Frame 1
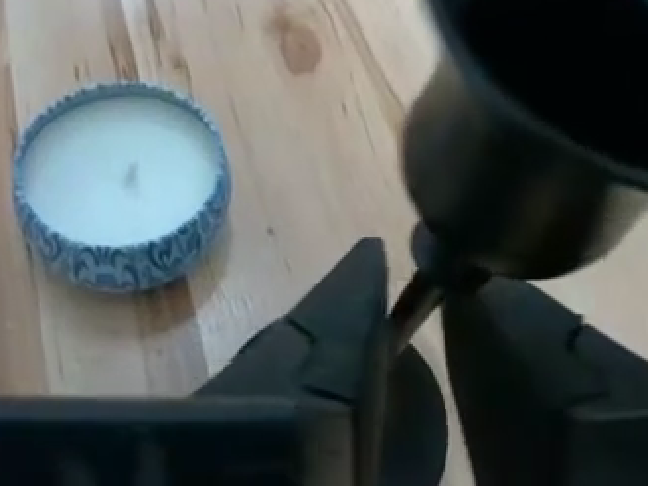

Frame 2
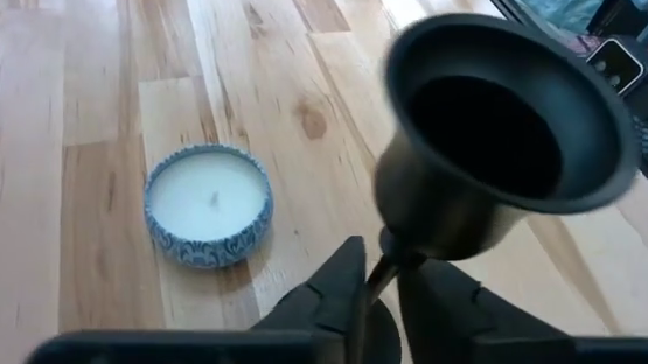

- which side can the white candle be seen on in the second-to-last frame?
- left
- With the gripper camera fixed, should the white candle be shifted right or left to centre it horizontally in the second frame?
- right
